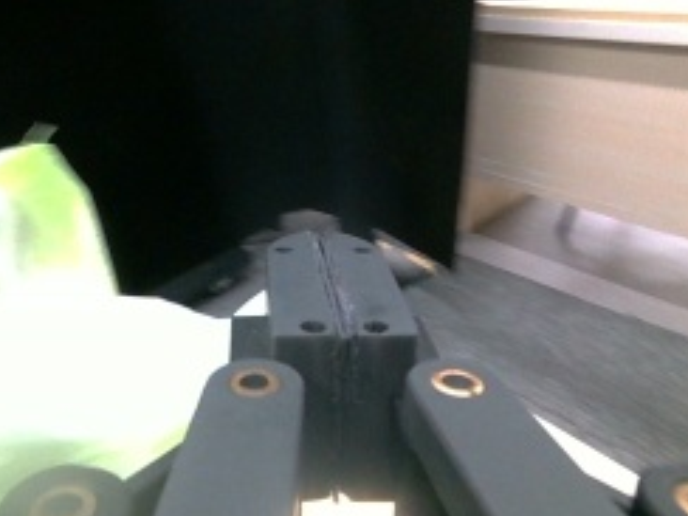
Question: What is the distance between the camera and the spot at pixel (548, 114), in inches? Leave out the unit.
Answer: 64.4

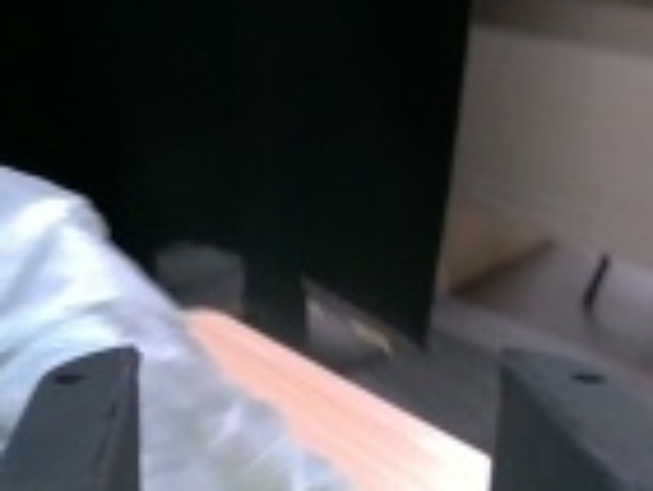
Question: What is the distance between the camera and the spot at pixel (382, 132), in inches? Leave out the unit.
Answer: 63.2

